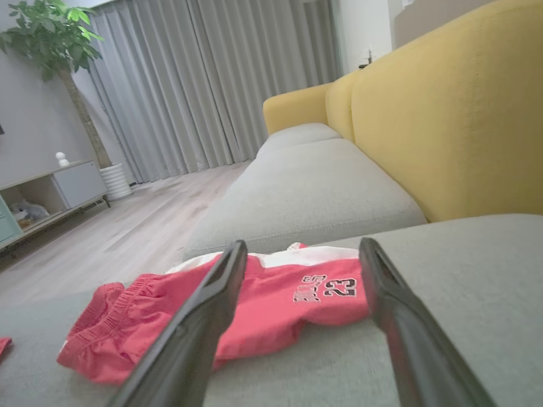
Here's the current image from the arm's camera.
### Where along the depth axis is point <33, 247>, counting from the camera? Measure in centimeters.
229.2cm or so.

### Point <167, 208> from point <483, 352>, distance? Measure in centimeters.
It comes to 246.3cm.

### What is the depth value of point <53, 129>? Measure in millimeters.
I'd estimate 2975mm.

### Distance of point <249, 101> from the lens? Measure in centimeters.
I'd say 356.2cm.

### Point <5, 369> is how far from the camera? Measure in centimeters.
Close to 32.0cm.

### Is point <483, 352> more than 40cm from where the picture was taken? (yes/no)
No

